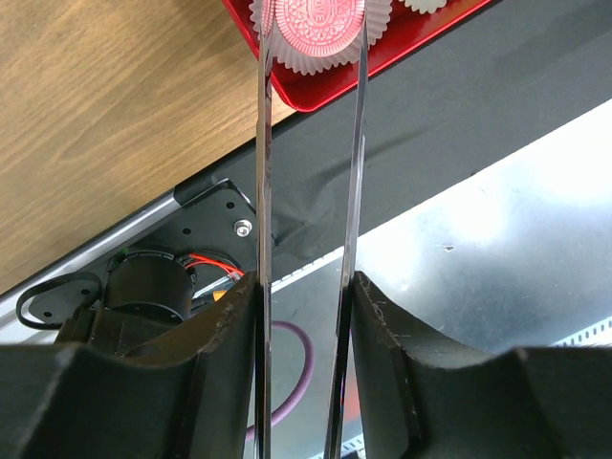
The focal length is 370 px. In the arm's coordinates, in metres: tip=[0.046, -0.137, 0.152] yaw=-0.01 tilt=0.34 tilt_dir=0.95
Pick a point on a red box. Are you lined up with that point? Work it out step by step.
Red box: pixel (304, 93)
Where the gripper would land: (265, 143)
Gap right in the picture ≈ 0.020 m
Gap up in the picture ≈ 0.045 m
Picture right, in the arm's axes = (cos(yaw), sin(yaw)) = (cos(-0.01), sin(-0.01)) = (1.000, -0.010)
Picture up, in the arm's axes = (-sin(yaw), cos(yaw)) = (0.010, 1.000)
Move = gap right · picture right + gap up · picture up = 0.020 · (1.000, -0.010) + 0.045 · (0.010, 1.000) = (0.020, 0.045) m
Goal = tip + move = (0.046, -0.137) + (0.020, 0.045) = (0.066, -0.092) m
Distance to move = √(0.020² + 0.045²) = 0.049 m
Lined up (within 0.02 m)? 0.049 ≥ 0.02, so no
